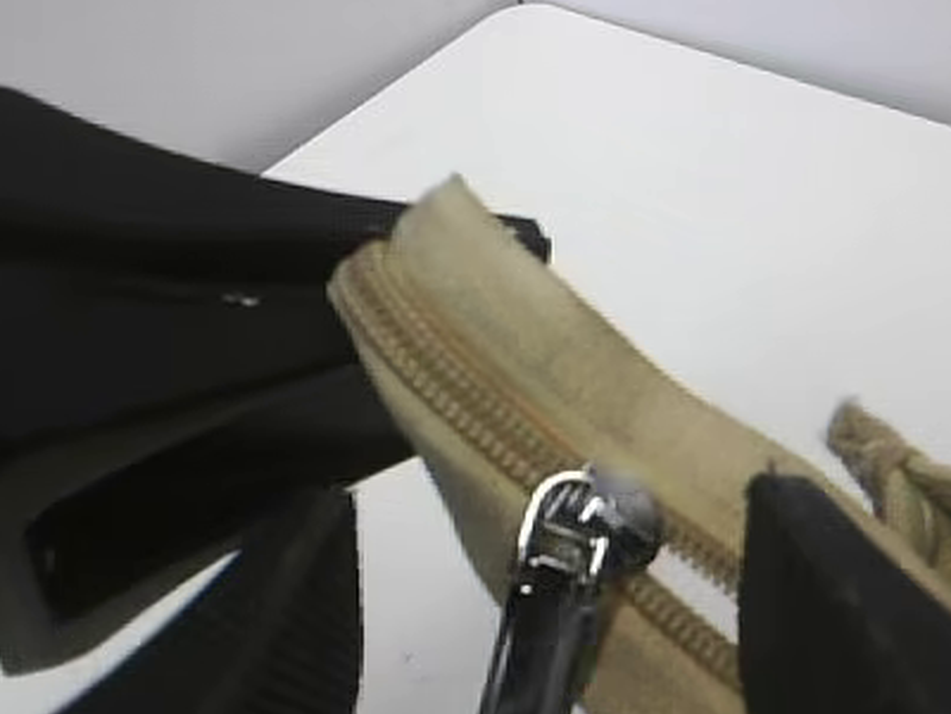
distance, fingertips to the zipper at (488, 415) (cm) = 2
